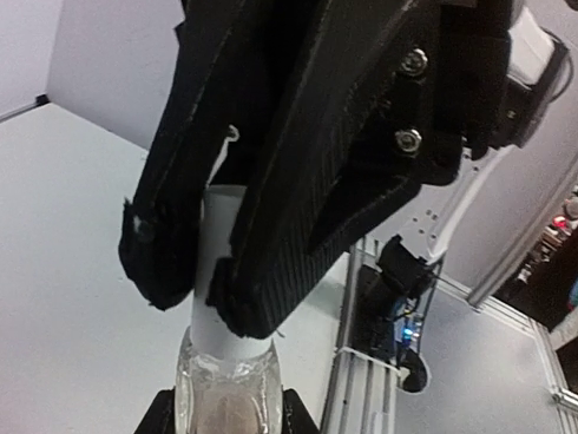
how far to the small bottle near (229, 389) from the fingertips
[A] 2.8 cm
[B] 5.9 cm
A
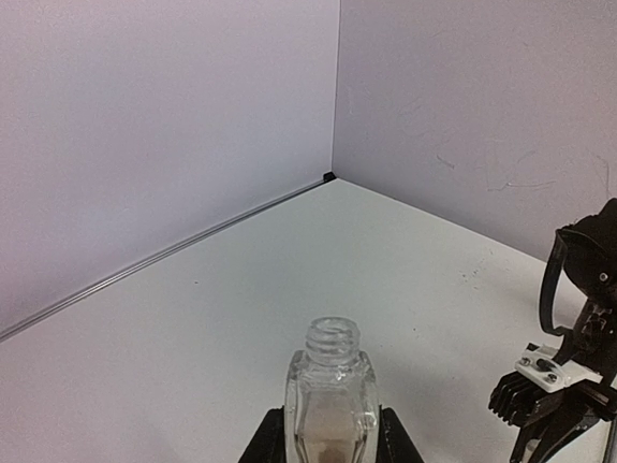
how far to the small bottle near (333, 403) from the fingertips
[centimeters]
2.1 cm
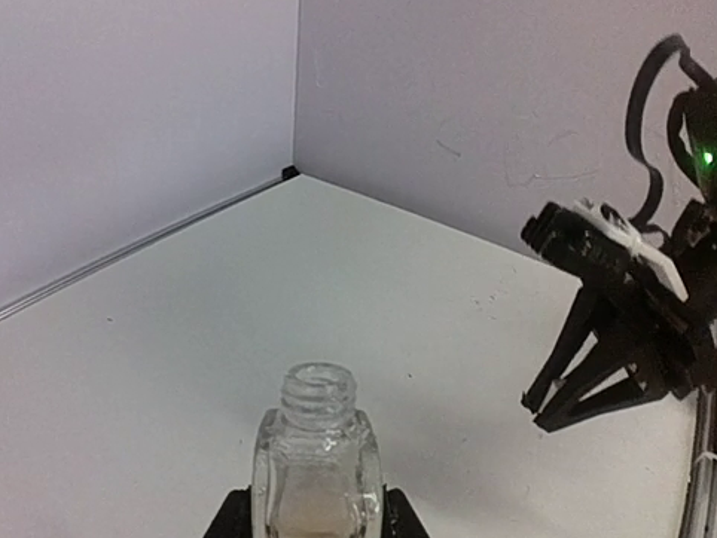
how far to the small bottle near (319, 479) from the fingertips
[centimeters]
2.3 cm
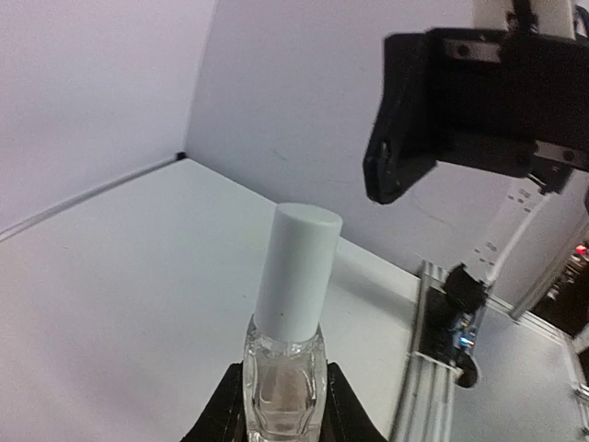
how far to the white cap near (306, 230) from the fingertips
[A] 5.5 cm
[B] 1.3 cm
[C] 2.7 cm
A
